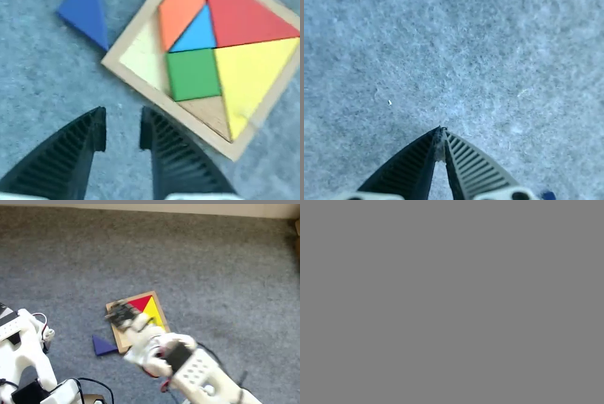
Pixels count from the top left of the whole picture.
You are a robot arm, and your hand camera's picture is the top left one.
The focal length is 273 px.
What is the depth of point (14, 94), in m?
0.201
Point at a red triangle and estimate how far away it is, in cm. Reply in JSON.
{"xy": [242, 15], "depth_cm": 20.4}
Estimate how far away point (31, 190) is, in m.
0.079
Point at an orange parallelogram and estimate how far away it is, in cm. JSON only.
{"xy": [183, 4], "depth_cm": 20.2}
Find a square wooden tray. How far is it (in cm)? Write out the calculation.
Location: (151, 6)
Edges: (146, 1), (277, 98)
Apparent span = sqrt((277 - 146)^2 + (98 - 1)^2) = 163 px
True span: about 12.0 cm
Depth = focal length * true span / apparent span = 273 * 12.0 / 163 = 20.1 cm
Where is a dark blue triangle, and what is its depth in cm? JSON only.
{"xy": [85, 12], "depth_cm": 19.9}
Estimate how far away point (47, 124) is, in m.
0.200
